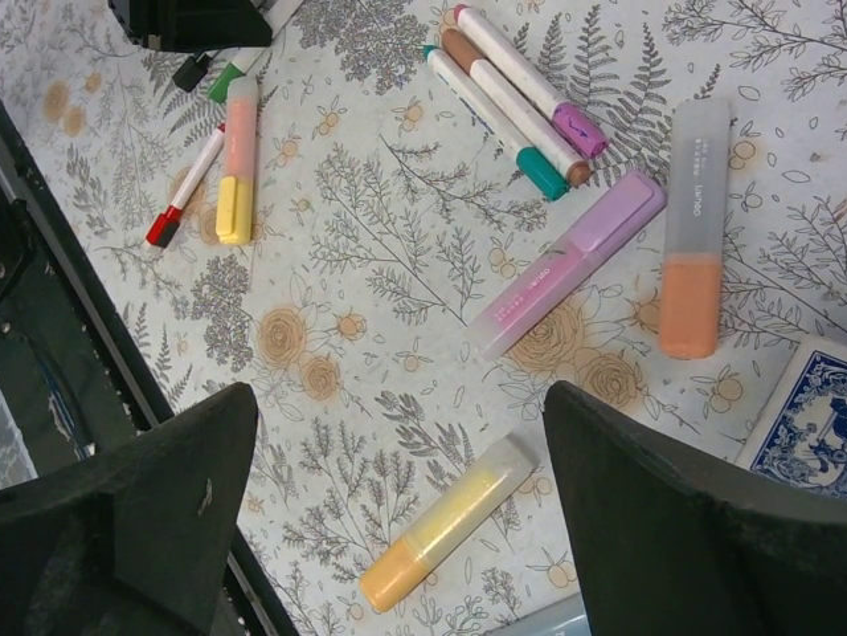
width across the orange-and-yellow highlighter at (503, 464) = 2 cm
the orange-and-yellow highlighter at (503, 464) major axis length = 12 cm
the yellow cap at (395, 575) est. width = 2 cm
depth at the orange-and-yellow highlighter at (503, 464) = 29 cm
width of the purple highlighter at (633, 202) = 2 cm
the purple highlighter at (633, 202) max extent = 12 cm
